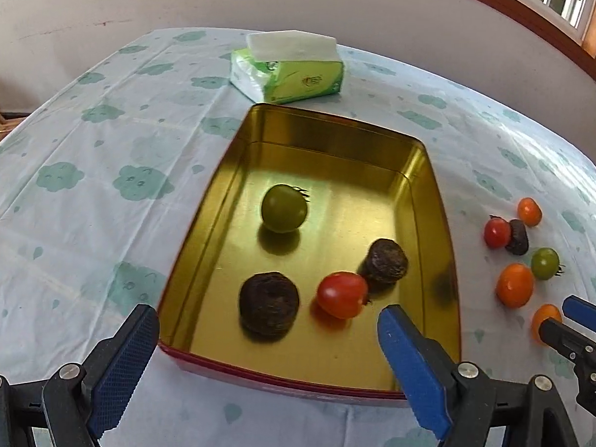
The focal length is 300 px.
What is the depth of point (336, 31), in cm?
71.5
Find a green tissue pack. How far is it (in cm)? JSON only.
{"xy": [288, 79], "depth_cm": 34.4}
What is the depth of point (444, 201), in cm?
28.8
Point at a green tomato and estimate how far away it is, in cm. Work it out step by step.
Position in the image: (285, 208)
Edges: (273, 231), (294, 188)
Size in the image = √((294 - 273)² + (231 - 188)²) = 48 px
Physical size ≈ 3.6 cm
Distance = focal length · physical size / size in the image = 300 · 3.6 / 48 = 22.5 cm
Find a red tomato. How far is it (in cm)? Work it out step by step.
Position in the image: (342, 293)
Edges: (316, 295), (367, 295)
Size in the image = 367 - 316 = 51 px
Physical size ≈ 3.3 cm
Distance = focal length · physical size / size in the image = 300 · 3.3 / 51 = 19.4 cm
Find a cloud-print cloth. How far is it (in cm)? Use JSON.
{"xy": [66, 229], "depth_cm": 23.0}
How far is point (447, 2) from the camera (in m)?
0.545
